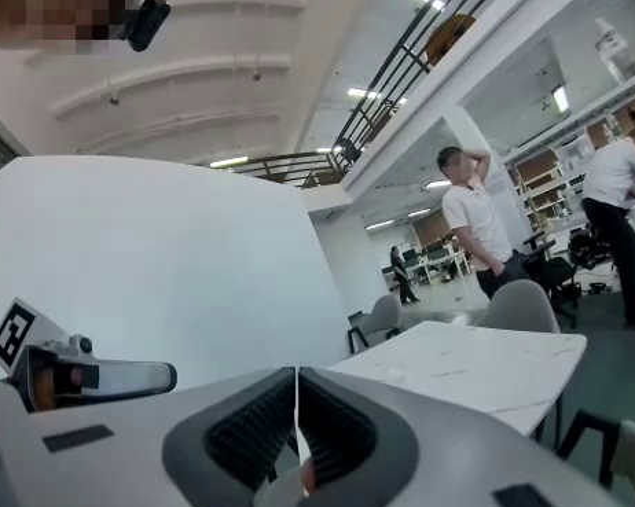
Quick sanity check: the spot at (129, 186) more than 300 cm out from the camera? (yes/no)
No.

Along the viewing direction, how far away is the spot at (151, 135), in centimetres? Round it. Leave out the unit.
380

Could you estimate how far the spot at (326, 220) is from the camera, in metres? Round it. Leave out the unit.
4.90

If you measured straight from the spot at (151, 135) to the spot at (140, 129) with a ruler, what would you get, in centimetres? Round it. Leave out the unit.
31

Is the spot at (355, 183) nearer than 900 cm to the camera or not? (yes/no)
Yes.

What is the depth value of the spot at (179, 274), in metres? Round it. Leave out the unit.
1.26

